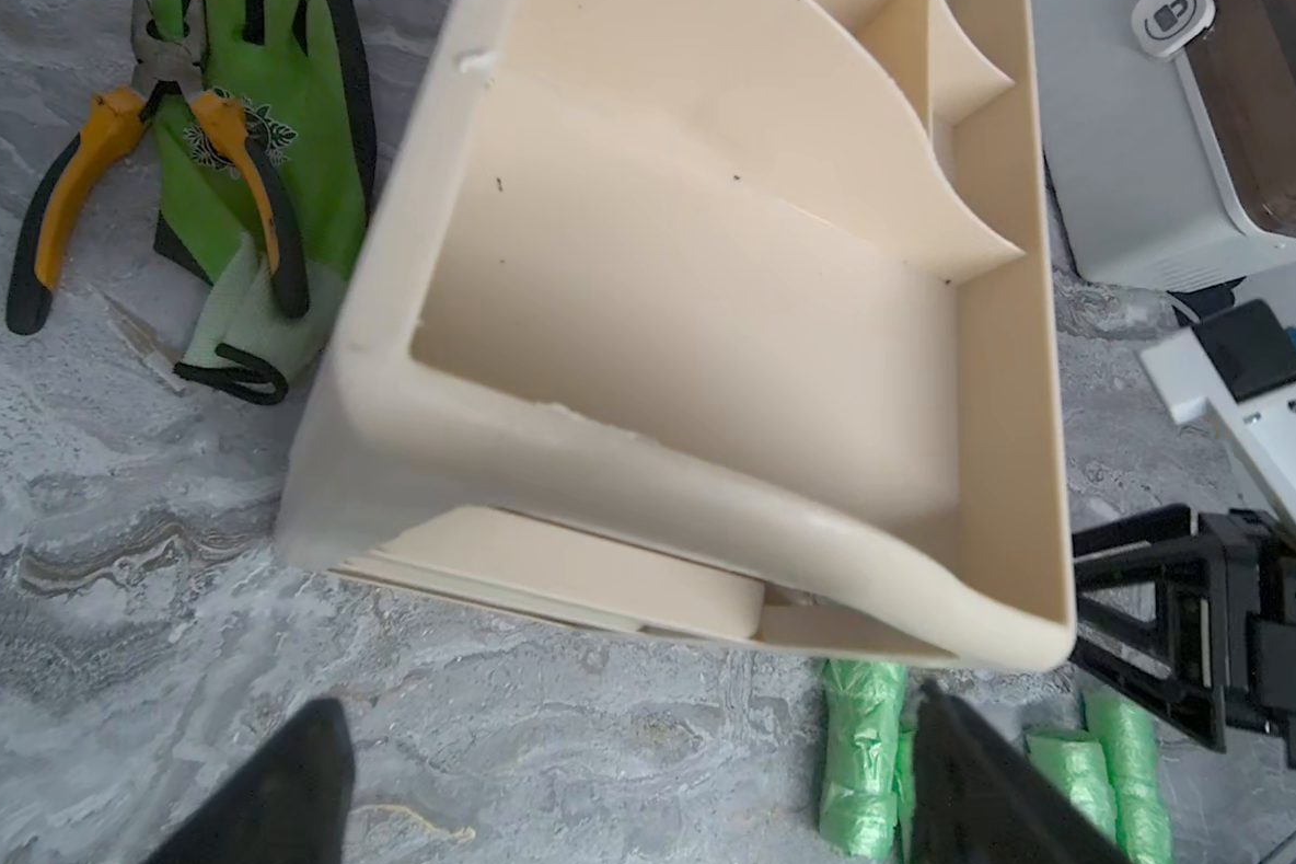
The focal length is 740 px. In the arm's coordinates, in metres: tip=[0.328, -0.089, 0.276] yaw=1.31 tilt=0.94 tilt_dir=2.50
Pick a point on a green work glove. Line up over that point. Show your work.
Green work glove: pixel (324, 136)
Spot straight below the gripper: (363, 670)
Gap right in the picture ≈ -0.049 m
Gap up in the picture ≈ 0.228 m
Picture right, in the arm's axes = (cos(yaw), sin(yaw)) = (cos(1.31), sin(1.31)) = (0.258, 0.966)
Picture up, in the arm's axes = (-sin(yaw), cos(yaw)) = (-0.966, 0.258)
Move = gap right · picture right + gap up · picture up = -0.049 · (0.258, 0.966) + 0.228 · (-0.966, 0.258) = (-0.233, 0.011) m
New position = tip + move = (0.328, -0.089) + (-0.233, 0.011) = (0.095, -0.078) m
Distance to move = √((-0.233)² + 0.011²) = 0.233 m
Lined up already (within 0.02 m)? 0.233 ≥ 0.02, so no
